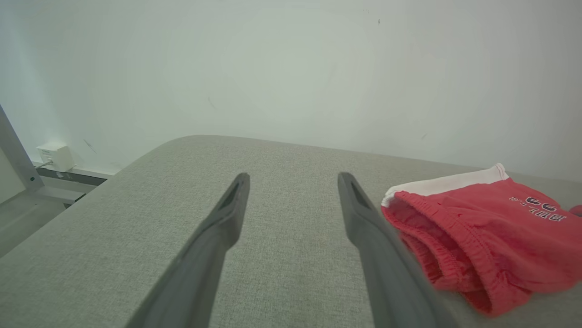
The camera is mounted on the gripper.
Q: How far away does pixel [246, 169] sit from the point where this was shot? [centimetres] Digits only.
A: 34.1
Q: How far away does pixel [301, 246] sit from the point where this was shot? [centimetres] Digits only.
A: 22.7
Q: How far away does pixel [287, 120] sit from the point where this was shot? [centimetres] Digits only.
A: 59.4
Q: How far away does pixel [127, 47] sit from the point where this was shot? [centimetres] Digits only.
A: 54.6
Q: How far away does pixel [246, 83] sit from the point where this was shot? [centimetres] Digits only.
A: 56.0
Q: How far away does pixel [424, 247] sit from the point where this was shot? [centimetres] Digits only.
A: 20.9
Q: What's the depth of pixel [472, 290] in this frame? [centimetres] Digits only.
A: 17.8
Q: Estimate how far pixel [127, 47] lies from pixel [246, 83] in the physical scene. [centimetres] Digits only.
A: 32.2
